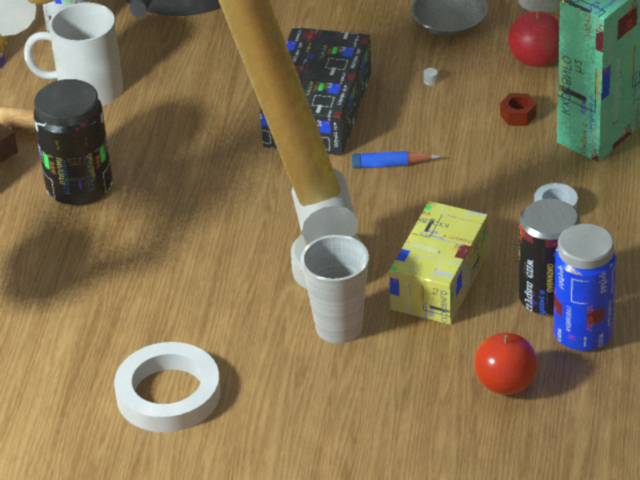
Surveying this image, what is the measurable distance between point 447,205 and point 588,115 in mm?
226

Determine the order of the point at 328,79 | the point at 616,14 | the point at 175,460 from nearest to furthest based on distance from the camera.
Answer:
the point at 175,460 < the point at 616,14 < the point at 328,79

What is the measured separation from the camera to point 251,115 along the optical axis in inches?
113.69

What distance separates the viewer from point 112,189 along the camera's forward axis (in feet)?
9.17

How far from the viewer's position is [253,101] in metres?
2.91

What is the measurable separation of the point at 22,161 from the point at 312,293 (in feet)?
1.61

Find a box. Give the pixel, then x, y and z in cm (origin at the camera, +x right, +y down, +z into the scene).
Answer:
(329, 81), at (1.1, -19.2, 283.2)

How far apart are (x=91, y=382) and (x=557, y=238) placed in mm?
530

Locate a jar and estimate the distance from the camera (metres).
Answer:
(72,142), 2.706 metres

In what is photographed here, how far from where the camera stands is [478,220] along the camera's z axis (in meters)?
2.63

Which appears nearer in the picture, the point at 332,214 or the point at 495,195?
the point at 332,214

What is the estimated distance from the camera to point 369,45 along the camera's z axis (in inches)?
114.33

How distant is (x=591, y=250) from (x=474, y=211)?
287mm

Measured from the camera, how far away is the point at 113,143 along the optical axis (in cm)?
286.1

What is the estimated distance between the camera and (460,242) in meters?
2.61

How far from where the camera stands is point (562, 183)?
9.067 ft

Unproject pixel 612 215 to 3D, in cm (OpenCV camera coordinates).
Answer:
(34.0, -2.8, 271.7)

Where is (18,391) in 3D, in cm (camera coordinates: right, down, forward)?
(-32.9, 16.5, 255.2)

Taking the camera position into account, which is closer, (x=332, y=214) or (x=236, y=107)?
(x=332, y=214)
